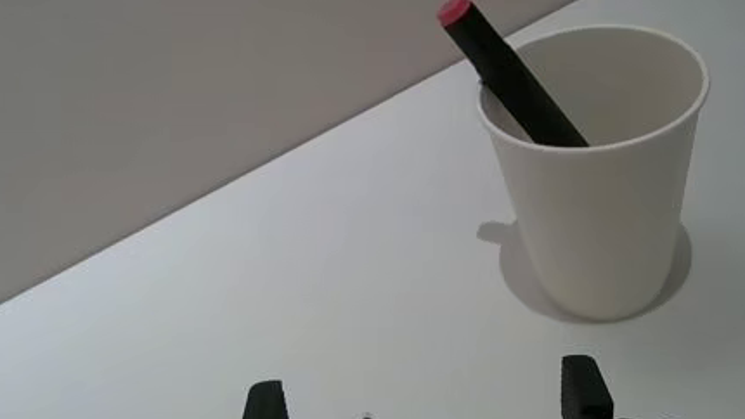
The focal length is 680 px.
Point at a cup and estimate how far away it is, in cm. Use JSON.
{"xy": [598, 206], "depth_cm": 26.1}
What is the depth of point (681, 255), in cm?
33.7
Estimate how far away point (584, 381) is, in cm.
17.0
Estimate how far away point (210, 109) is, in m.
0.456
